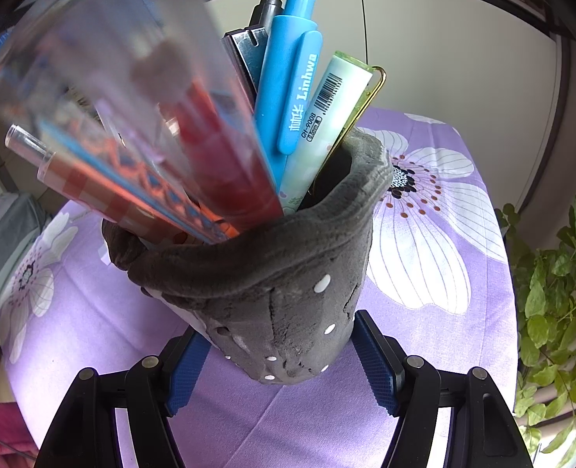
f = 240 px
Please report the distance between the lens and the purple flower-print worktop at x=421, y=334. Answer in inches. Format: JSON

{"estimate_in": 4.2}

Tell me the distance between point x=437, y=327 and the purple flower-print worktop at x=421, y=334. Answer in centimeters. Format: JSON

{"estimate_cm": 1.1}

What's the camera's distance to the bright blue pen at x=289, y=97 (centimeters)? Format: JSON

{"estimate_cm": 4.5}

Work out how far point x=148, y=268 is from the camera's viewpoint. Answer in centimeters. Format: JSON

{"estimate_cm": 4.5}

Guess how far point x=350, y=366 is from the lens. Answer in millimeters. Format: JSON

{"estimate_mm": 102}

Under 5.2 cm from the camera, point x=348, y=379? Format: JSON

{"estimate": false}

